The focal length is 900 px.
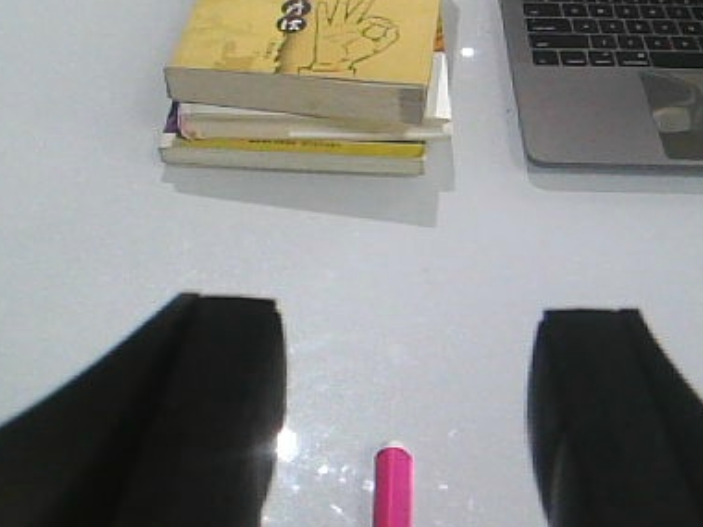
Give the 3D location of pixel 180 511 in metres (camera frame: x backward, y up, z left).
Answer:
(-0.084, -0.021, 0.015)

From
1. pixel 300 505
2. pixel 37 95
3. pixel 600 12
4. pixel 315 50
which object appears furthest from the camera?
pixel 600 12

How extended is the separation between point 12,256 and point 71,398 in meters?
0.430

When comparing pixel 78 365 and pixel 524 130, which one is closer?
pixel 78 365

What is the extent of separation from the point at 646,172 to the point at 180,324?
473 mm

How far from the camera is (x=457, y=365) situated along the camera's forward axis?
0.450 metres

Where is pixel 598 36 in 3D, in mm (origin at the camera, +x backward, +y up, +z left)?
(-607, 157, -171)

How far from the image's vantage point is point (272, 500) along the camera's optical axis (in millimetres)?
408

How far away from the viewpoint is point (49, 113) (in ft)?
1.850

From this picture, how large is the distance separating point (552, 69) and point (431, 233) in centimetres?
16.2

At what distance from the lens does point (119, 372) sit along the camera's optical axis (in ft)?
0.316

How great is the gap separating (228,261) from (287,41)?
5.04 inches

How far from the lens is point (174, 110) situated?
0.533m

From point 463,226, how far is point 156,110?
0.680 feet

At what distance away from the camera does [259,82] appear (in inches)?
19.48

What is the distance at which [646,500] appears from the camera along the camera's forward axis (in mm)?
80

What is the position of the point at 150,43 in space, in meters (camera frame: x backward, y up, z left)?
(-0.609, 0.148, 0.135)

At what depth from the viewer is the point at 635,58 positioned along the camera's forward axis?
59.1cm

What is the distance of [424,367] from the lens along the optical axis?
1.475 feet

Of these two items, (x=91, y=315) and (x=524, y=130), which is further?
(x=524, y=130)

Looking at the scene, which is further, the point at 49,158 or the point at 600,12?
the point at 600,12

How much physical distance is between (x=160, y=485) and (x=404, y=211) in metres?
0.433

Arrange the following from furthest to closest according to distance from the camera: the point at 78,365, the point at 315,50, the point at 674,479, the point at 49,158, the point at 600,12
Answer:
the point at 600,12 → the point at 49,158 → the point at 315,50 → the point at 78,365 → the point at 674,479
